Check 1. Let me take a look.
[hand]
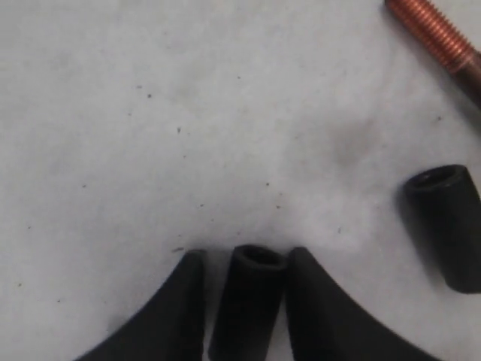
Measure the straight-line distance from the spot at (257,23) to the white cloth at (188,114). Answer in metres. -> 0.034 metres
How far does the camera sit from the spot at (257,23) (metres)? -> 0.108 metres
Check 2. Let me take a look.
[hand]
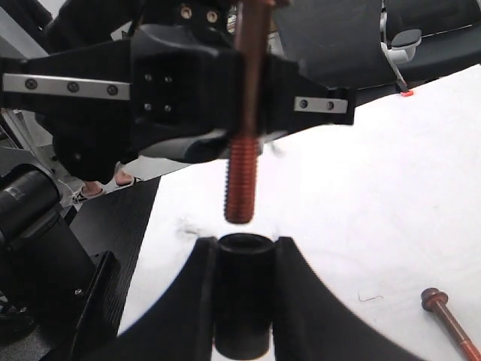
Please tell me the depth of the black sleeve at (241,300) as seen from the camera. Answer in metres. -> 0.104 metres
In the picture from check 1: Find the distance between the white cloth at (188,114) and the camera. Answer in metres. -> 0.112 metres
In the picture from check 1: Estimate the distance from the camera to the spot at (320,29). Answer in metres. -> 0.108 metres
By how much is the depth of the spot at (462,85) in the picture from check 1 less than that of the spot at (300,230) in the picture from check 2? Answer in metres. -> 0.324 metres
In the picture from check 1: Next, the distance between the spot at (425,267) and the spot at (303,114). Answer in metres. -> 0.063 metres
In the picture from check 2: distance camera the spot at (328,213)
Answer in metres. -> 0.436 metres
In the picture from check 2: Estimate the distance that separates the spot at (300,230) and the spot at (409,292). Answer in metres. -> 0.141 metres
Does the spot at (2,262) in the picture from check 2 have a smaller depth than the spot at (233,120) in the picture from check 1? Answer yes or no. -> no
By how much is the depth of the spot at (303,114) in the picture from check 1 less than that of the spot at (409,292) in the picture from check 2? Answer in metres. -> 0.199 metres
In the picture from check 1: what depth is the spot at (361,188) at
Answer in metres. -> 0.115 metres
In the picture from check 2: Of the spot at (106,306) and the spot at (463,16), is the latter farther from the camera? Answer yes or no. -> yes
